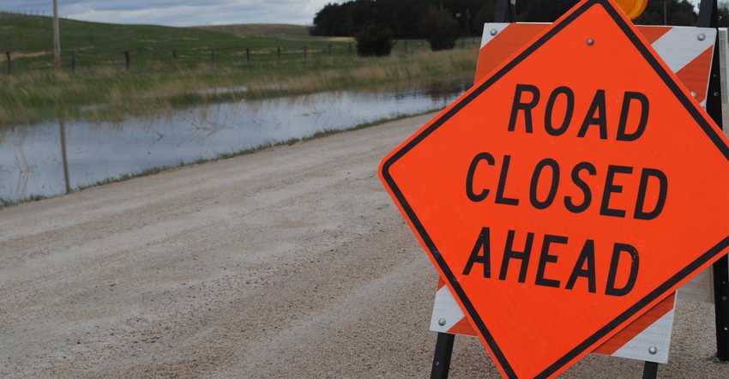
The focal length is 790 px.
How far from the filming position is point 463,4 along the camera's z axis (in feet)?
233

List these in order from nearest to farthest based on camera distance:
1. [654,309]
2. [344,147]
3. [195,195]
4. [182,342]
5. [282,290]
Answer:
[654,309] → [182,342] → [282,290] → [195,195] → [344,147]

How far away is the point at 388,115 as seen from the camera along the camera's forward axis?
55.9ft

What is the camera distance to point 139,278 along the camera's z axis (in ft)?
17.6

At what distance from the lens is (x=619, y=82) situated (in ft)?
8.22

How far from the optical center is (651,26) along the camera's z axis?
265 cm

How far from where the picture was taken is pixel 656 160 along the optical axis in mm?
2457

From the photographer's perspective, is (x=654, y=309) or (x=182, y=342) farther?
(x=182, y=342)

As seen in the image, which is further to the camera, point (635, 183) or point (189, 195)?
point (189, 195)

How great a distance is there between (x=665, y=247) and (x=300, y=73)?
98.0 feet

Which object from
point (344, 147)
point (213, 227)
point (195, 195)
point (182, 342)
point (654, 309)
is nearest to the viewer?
point (654, 309)

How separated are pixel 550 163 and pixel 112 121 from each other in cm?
1674

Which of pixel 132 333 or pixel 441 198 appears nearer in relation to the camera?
pixel 441 198

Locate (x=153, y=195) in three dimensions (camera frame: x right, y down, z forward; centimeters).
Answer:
(-229, 6, 856)

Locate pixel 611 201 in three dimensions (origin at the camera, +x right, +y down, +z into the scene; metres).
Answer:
(0.78, 0.04, 2.50)

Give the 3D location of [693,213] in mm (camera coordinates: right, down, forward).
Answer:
(1005, 75, 2418)

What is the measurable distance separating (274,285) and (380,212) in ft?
6.83

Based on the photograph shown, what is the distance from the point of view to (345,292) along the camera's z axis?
16.0ft

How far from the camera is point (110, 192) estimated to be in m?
9.05

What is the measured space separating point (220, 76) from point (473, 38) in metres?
50.7

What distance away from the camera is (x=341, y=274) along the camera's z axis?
17.3 ft

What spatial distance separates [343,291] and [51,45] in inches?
2629

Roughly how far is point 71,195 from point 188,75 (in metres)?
21.3
